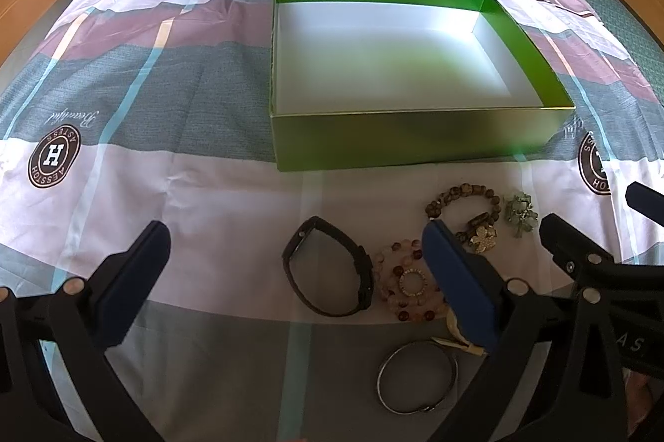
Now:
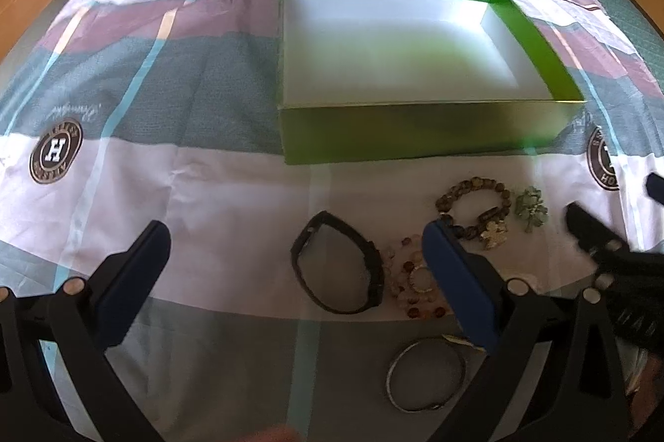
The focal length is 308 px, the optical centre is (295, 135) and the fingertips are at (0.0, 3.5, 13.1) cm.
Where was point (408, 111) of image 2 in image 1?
[399, 119]
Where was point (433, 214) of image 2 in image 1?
[423, 219]
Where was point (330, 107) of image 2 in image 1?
[319, 116]
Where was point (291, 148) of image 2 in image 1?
[283, 156]
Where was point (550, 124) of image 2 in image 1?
[540, 130]
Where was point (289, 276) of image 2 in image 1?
[282, 280]
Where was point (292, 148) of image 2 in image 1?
[284, 155]
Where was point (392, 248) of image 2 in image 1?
[382, 253]
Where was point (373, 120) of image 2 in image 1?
[362, 128]
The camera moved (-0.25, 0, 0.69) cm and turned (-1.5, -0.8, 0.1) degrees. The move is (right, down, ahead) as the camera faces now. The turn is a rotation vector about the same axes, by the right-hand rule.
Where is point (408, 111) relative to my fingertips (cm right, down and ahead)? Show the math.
Same point in image 1: (399, 119)
Lens distortion: small
Without the rotation = (399, 119) rotated by (1.5, 0.8, -0.1) degrees = (404, 111)
Parallax in x = 404 - 408 = -4 px, too small to triangulate
Estimated depth: about 19.1 cm
Right of the camera: about 7.4 cm
Down from the camera: about -1.5 cm
From the fingertips = (right, down, depth) - fingertips = (7.4, -1.5, 19.1) - (0.0, 3.5, 13.1) = (7.4, -5.0, 6.0) cm
Between the fingers? no
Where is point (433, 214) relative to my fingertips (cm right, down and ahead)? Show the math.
Same point in image 1: (423, 219)
Lens distortion: too large to triangulate
Estimated depth: about 21.3 cm
Right of the camera: about 10.6 cm
Down from the camera: about 6.0 cm
From the fingertips = (right, down, depth) - fingertips = (10.6, 6.0, 21.3) - (0.0, 3.5, 13.1) = (10.6, 2.5, 8.2) cm
Between the fingers? no
